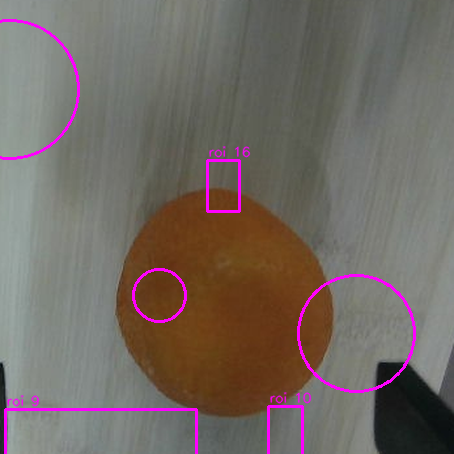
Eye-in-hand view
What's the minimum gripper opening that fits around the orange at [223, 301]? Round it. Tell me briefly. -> Around 7 cm across.
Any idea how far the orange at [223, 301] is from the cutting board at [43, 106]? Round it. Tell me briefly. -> Approximately 10 cm.
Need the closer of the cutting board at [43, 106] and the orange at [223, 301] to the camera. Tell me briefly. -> Should be the orange.
